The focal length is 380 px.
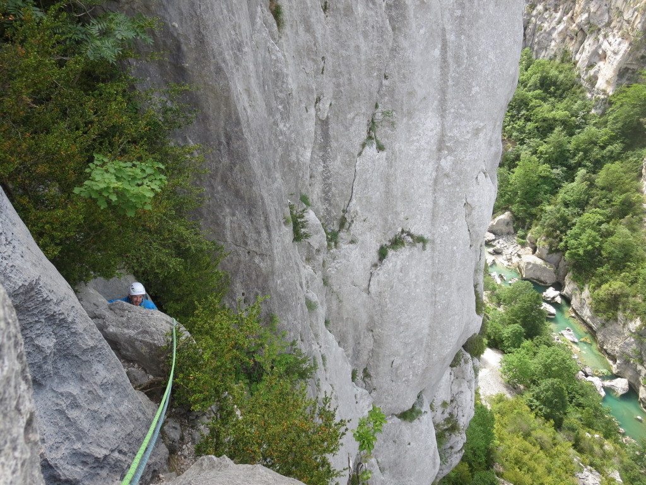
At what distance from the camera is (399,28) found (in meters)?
11.7

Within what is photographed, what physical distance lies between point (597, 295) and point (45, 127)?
129 ft

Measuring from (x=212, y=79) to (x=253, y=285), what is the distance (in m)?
4.25

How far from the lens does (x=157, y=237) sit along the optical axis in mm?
6047

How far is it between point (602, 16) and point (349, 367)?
5208 centimetres

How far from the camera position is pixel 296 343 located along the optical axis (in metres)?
9.14

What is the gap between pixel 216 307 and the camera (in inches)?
257

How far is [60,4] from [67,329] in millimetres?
3789

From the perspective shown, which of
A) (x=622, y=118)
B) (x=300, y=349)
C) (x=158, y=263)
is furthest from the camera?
(x=622, y=118)

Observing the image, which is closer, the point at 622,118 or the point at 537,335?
the point at 537,335

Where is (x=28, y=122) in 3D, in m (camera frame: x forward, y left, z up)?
(4.46, 3.43, 1.40)

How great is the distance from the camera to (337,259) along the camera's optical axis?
40.0 feet

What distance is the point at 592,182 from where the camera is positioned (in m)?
40.0

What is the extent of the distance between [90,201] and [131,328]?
185cm

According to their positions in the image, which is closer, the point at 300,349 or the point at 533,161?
the point at 300,349

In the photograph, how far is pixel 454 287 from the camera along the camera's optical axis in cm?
1479

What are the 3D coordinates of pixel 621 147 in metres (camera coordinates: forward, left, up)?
(39.66, -30.83, 9.80)

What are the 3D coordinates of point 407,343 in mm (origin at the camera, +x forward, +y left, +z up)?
(14055, -3081, -3681)

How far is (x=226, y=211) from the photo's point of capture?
25.9 feet

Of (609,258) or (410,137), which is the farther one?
(609,258)

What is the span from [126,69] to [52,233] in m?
3.34

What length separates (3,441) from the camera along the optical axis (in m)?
1.82

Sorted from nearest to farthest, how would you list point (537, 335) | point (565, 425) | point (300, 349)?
point (300, 349) → point (565, 425) → point (537, 335)
